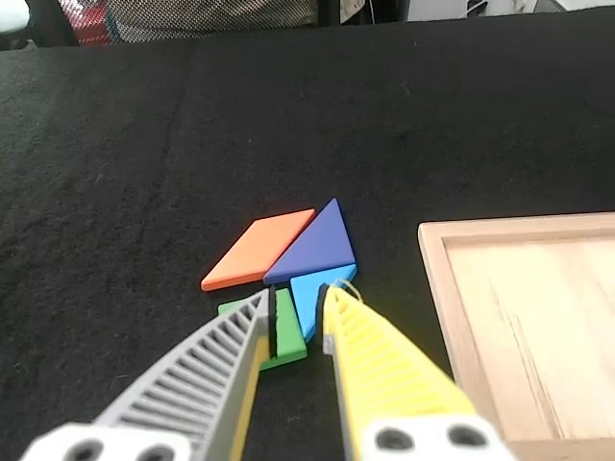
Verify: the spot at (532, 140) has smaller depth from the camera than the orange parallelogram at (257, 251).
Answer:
Nope.
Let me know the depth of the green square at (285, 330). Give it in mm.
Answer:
194 mm.
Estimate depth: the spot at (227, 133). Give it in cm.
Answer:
30.4 cm.
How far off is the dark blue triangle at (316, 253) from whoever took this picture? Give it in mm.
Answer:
221 mm.
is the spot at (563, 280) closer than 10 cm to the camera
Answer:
Nope.
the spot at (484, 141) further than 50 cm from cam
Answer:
Nope.
